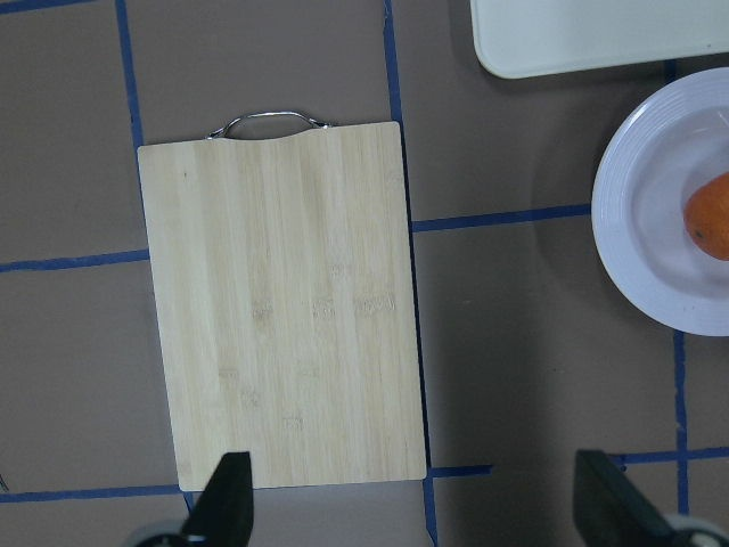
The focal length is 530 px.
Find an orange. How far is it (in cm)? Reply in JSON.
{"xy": [707, 205], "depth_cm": 42.1}
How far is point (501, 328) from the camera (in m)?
0.492
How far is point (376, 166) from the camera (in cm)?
46.7
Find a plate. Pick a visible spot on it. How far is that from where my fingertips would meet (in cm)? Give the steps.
Where the fingertips would meet: at (408, 465), depth: about 16.0 cm
Plate: at (669, 148), depth: about 45.2 cm
Ahead = object depth - fingertip depth = 45.2 - 16.0 = 29.2 cm
Right of the fingertips: about 24.6 cm
Down from the fingertips: about -16.6 cm
Straight-line distance = sqrt(ahead^2 + right^2 + down^2) = sqrt(29.2^2 + 24.6^2 + (-16.6)^2) = 41.6 cm
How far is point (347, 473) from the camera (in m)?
0.499
